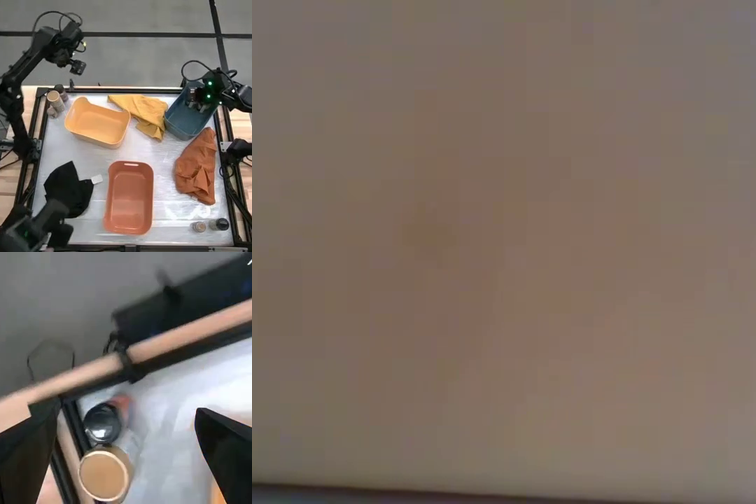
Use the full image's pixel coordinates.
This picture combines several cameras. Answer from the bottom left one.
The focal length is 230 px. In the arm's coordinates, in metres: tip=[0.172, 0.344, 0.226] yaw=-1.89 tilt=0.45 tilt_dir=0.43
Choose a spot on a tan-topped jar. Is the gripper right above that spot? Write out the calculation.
Tan-topped jar: pixel (103, 475)
Where the gripper would land: (165, 388)
Gap right in the image ≈ -0.059 m
Gap up in the image ≈ -0.091 m
Image right, in the arm's axes = (cos(yaw), sin(yaw)) = (cos(-1.89), sin(-1.89)) = (-0.314, -0.949)
Image up, in the arm's axes = (-sin(yaw), cos(yaw)) = (0.949, -0.314)
Move = gap right × image right + gap up × image up = -0.059 × (-0.314, -0.949) + (-0.091) × (0.949, -0.314) = (-0.068, 0.085) m
Goal = tip + move = (0.172, 0.344) + (-0.068, 0.085) = (0.104, 0.429) m
Length of the move = √((-0.068)² + 0.085²) = 0.109 m
Lined up (within 0.02 m)? 0.109 ≥ 0.02, so no
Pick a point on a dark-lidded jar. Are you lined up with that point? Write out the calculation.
Dark-lidded jar: pixel (101, 422)
Where the gripper would land: (165, 388)
Gap right in the image ≈ -0.061 m
Gap up in the image ≈ -0.032 m
Image right, in the arm's axes = (cos(yaw), sin(yaw)) = (cos(-1.89), sin(-1.89)) = (-0.314, -0.949)
Image up, in the arm's axes = (-sin(yaw), cos(yaw)) = (0.949, -0.314)
Move = gap right × image right + gap up × image up = -0.061 × (-0.314, -0.949) + (-0.032) × (0.949, -0.314) = (-0.011, 0.068) m
Goal = tip + move = (0.172, 0.344) + (-0.011, 0.068) = (0.161, 0.412) m
Length of the move = √((-0.011)² + 0.068²) = 0.069 m
Lined up (within 0.02 m)? 0.069 ≥ 0.02, so no
